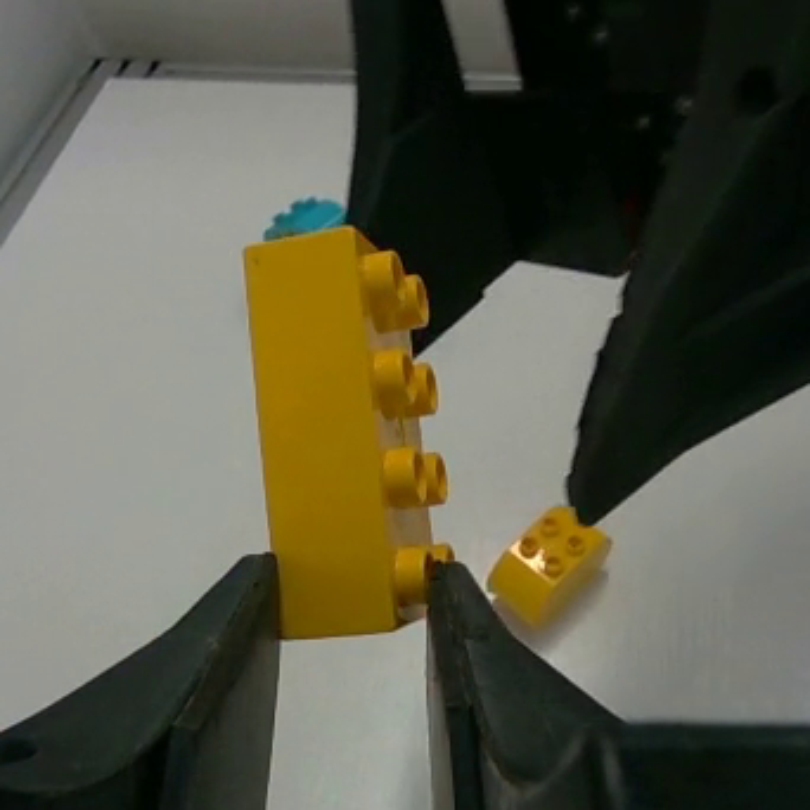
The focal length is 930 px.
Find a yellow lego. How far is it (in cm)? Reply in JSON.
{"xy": [335, 304], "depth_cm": 14.6}
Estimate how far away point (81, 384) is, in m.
0.605
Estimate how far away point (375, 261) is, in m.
0.149
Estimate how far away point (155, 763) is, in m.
0.075
